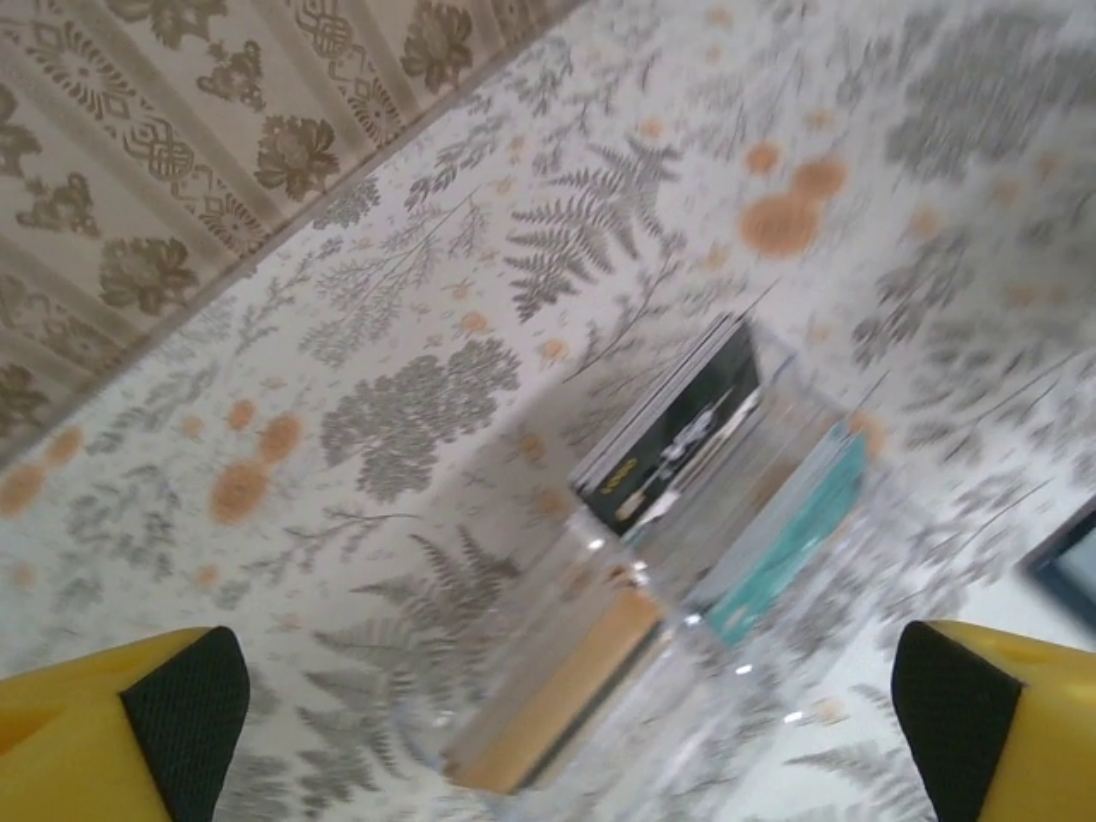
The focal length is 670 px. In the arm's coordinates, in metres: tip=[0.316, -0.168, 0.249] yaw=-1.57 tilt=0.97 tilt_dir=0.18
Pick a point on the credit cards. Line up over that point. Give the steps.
Credit cards: pixel (555, 685)
Where the gripper would land: (700, 733)
Error right in the picture ≈ -0.041 m
Error up in the picture ≈ 0.012 m
Picture right, in the arm's axes = (cos(yaw), sin(yaw)) = (cos(-1.57), sin(-1.57)) = (0.001, -1.000)
Picture up, in the arm's axes = (-sin(yaw), cos(yaw)) = (1.000, 0.001)
Move = error right · picture right + error up · picture up = -0.041 · (0.001, -1.000) + 0.012 · (1.000, 0.001) = (0.012, 0.041) m
New position = tip + move = (0.316, -0.168) + (0.012, 0.041) = (0.328, -0.127) m
Length of the move = √(0.012² + 0.041²) = 0.043 m
Lined up before the move (within 0.02 m)? 0.043 ≥ 0.02, so no
